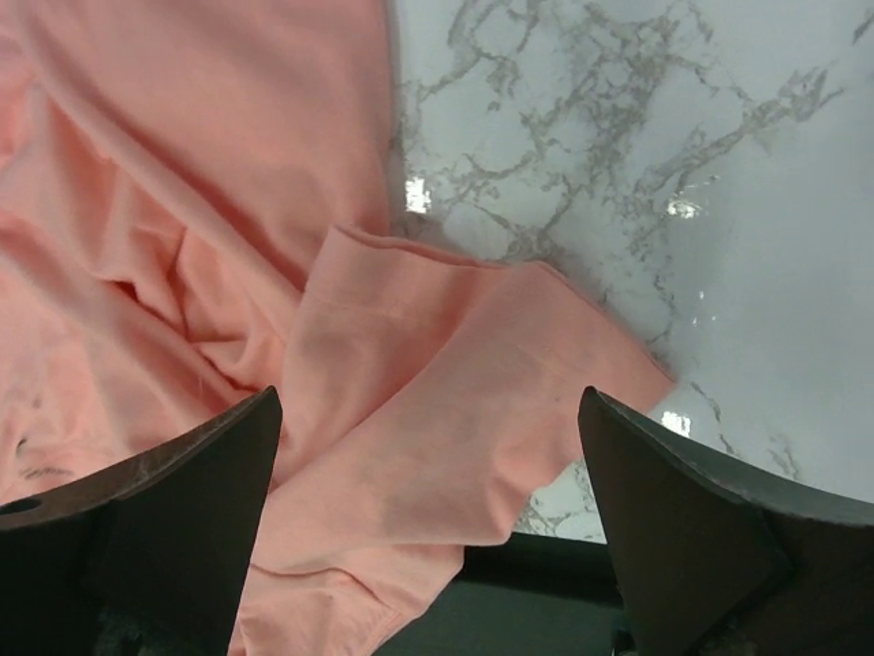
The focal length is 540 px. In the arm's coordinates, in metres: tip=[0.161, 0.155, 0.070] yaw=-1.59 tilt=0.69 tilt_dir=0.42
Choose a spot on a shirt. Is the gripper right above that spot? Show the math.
Shirt: pixel (451, 371)
Where the gripper would land: (462, 366)
Error right in the picture ≈ -0.004 m
Error up in the picture ≈ -0.002 m
Picture right, in the arm's axes = (cos(yaw), sin(yaw)) = (cos(-1.59), sin(-1.59)) = (-0.019, -1.000)
Picture up, in the arm's axes = (-sin(yaw), cos(yaw)) = (1.000, -0.019)
Move = error right · picture right + error up · picture up = -0.004 · (-0.019, -1.000) + (-0.002) · (1.000, -0.019) = (-0.002, 0.004) m
Goal = tip + move = (0.161, 0.155) + (-0.002, 0.004) = (0.159, 0.159) m
Length of the move = √((-0.002)² + 0.004²) = 0.004 m
Lined up (within 0.02 m)? 0.004 < 0.02, so yes
